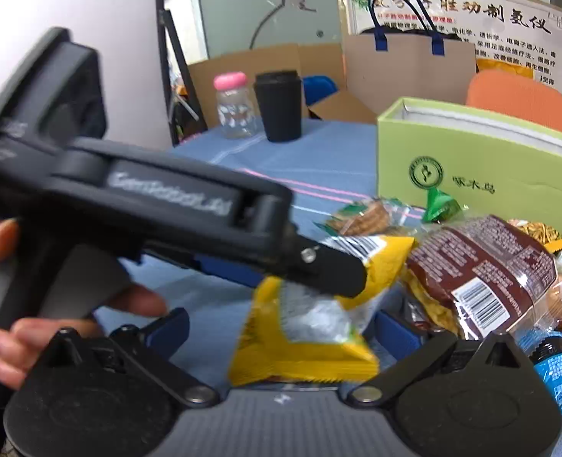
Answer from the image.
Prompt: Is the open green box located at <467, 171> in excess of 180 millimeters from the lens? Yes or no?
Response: Yes

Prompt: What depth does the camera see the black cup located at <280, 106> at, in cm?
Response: 45.4

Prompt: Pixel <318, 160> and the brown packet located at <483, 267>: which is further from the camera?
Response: pixel <318, 160>

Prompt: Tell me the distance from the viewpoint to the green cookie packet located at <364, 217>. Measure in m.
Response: 0.219

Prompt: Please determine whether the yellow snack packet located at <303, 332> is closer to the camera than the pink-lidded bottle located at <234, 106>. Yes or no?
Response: Yes

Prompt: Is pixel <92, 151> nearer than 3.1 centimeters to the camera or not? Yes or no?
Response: No

